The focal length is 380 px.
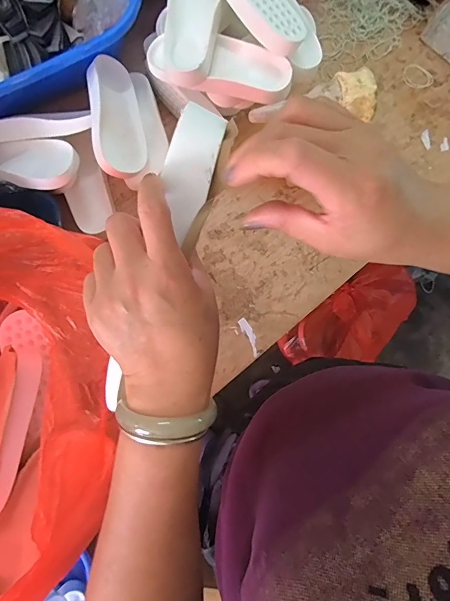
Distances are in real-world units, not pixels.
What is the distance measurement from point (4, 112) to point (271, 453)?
2.648 ft

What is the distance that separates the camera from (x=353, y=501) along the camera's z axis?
0.203 meters

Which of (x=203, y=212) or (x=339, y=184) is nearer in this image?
(x=339, y=184)

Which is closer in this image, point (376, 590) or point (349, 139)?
point (376, 590)

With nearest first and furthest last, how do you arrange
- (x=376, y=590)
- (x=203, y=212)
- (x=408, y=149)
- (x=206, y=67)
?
(x=376, y=590) → (x=203, y=212) → (x=206, y=67) → (x=408, y=149)

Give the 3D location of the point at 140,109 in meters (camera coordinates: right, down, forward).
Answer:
(-0.160, -0.363, 0.720)

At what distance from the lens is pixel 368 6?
2.791ft

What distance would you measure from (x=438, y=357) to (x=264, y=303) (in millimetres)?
990

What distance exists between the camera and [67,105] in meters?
0.795

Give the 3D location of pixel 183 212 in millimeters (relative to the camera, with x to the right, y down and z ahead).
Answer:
(-29, -61, 261)

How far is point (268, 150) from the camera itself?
18.8 cm

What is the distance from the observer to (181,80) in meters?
0.632

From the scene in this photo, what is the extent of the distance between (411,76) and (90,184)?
72.3 centimetres

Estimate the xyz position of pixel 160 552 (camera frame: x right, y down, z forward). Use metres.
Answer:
(-0.042, 0.166, 0.249)

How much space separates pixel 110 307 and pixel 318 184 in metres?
0.141

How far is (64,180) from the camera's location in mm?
641

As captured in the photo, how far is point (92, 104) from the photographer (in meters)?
0.672

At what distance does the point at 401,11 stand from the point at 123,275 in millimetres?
991

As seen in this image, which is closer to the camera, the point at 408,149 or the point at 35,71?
the point at 35,71

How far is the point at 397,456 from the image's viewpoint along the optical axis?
0.678ft

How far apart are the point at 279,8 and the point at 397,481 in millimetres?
720

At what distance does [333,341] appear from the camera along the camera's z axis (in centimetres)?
121.7

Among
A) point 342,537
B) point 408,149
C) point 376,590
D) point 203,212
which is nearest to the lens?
point 376,590
